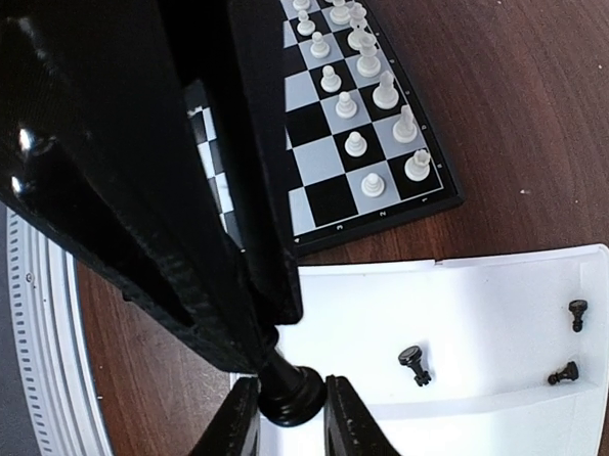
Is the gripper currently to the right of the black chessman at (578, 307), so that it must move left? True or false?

False

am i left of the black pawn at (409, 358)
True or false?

True

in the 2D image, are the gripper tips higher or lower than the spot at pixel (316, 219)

Lower

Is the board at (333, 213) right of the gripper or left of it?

Right

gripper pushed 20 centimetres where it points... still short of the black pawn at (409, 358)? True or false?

False

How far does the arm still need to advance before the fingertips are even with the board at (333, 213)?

6.2 inches

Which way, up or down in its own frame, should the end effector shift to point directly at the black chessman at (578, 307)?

Down

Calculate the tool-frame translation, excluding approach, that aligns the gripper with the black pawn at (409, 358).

Right: 3.2 inches, down: 3.6 inches

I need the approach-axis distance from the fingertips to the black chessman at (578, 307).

3.1 inches

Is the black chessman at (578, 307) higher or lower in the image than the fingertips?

Higher

